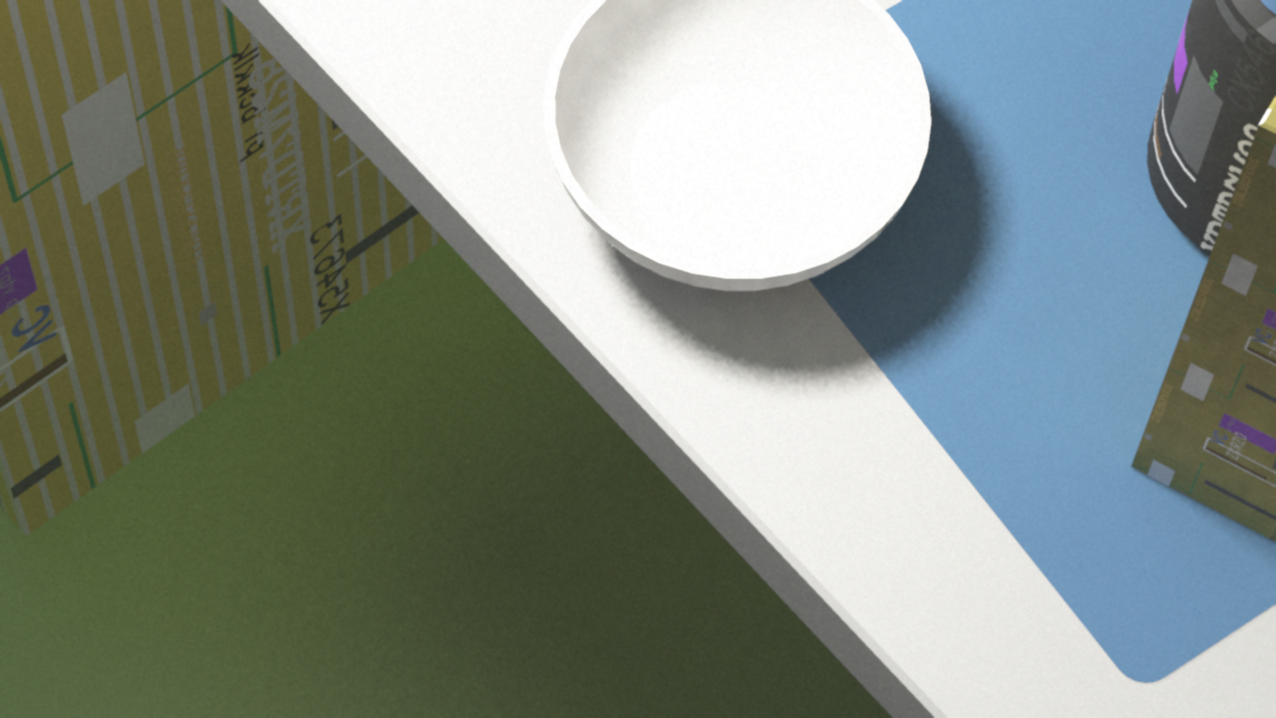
In this image, the depth of the bowl at (737, 133) is roughly 966 millimeters.
Of the spot at (475, 360) and the spot at (596, 185), the one with the larger depth is the spot at (475, 360).
The segment joining the bowl at (737, 133) and the spot at (256, 331) has a length of 973 millimeters.
Checking the spot at (837, 676) against the spot at (1177, 225), the one with less depth is the spot at (1177, 225).
The Euclidean distance from the spot at (896, 92) to the spot at (837, 676) measures 953 millimeters.
From the viewpoint of this photo, the spot at (286, 57) is 1001 millimeters away.
Comparing the spot at (256, 331) and the spot at (896, 92), the smaller distance from the camera belongs to the spot at (896, 92).
